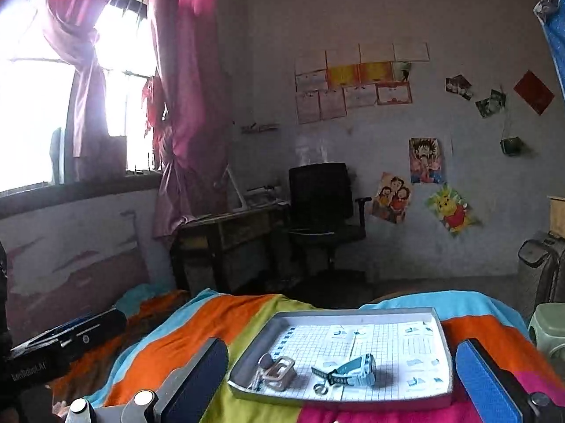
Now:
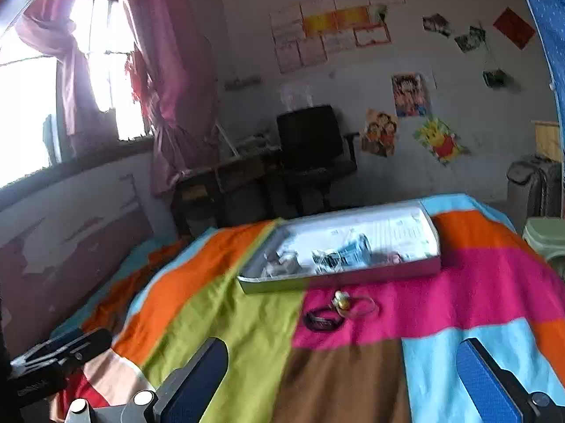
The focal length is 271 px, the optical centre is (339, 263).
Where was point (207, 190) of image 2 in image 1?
[208, 243]
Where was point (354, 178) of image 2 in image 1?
[361, 243]
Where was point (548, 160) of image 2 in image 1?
[561, 239]
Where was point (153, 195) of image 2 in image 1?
[153, 237]
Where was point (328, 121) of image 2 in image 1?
[341, 181]
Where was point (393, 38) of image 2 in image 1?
[414, 98]
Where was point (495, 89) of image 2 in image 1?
[511, 158]
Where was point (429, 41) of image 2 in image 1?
[449, 104]
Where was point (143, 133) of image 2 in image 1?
[151, 168]
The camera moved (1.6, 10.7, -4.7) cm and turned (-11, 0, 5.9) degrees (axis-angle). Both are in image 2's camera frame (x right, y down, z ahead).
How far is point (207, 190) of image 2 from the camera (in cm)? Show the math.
Match in image 1: (208, 243)
Lens distortion: too large to triangulate
Estimated depth: about 118.9 cm
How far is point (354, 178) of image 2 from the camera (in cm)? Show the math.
Match in image 1: (361, 243)
Lens distortion: small
Corrected for the turn = (361, 243) rotated by (11, 0, -5.9) degrees = (357, 187)
Shift in y = 187 - 178 = 9 px, too small to triangulate
Estimated depth: about 223.1 cm
